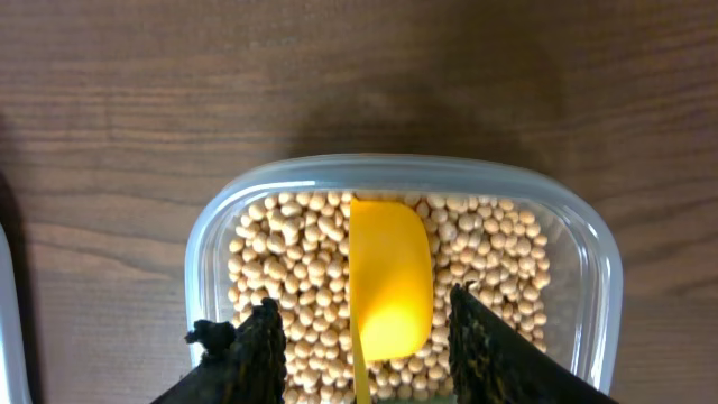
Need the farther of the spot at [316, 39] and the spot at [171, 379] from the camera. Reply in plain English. The spot at [171, 379] sits farther back.
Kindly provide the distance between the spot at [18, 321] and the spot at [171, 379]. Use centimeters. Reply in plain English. Estimated: 10.0 cm.
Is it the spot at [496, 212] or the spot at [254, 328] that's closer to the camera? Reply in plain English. the spot at [254, 328]
